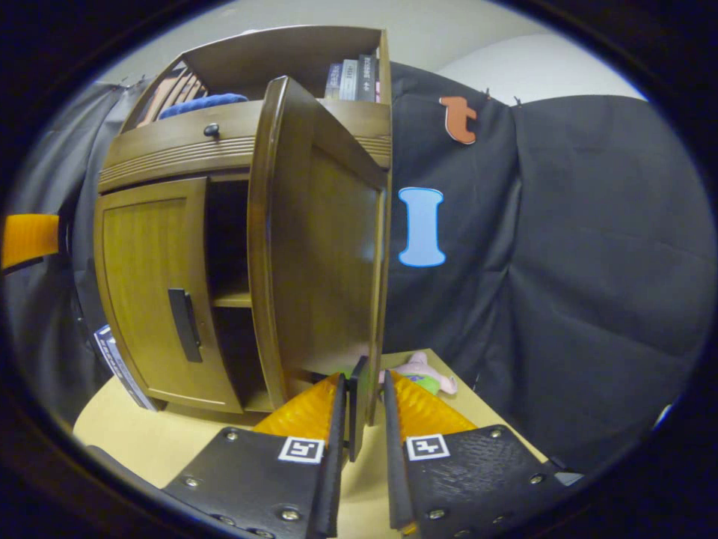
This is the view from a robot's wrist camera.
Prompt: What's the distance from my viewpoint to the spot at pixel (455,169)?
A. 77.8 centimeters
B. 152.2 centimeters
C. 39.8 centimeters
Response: A

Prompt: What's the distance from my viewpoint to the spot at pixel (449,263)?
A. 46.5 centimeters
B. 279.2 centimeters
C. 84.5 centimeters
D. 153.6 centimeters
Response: C

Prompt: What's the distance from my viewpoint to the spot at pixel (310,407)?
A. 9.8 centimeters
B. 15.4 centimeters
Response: A

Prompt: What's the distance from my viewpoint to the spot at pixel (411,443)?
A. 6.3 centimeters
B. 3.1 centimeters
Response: A

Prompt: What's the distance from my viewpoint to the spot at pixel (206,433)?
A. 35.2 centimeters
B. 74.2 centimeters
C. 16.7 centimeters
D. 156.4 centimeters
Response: A

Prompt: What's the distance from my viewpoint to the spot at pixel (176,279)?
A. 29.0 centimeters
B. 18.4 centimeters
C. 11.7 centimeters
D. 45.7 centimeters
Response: A

